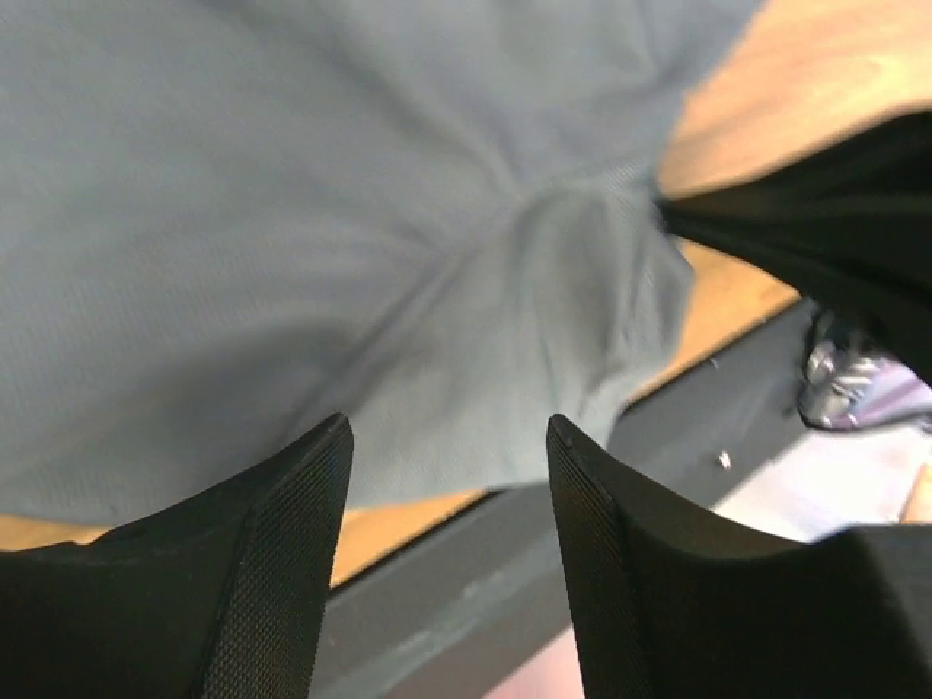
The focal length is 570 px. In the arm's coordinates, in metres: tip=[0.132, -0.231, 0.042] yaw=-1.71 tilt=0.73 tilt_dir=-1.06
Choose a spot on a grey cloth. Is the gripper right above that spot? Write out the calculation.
Grey cloth: pixel (286, 211)
Spot straight below the gripper: (382, 376)
Error right in the image ≈ -0.023 m
Error up in the image ≈ 0.053 m
Image right, in the arm's axes = (cos(yaw), sin(yaw)) = (cos(-1.71), sin(-1.71)) = (-0.139, -0.990)
Image up, in the arm's axes = (-sin(yaw), cos(yaw)) = (0.990, -0.139)
Move = error right · image right + error up · image up = -0.023 · (-0.139, -0.990) + 0.053 · (0.990, -0.139) = (0.056, 0.015) m
Target = tip + move = (0.132, -0.231) + (0.056, 0.015) = (0.188, -0.216) m
Length of the move = √(0.056² + 0.015²) = 0.058 m
Lined up (within 0.02 m)? 0.058 ≥ 0.02, so no
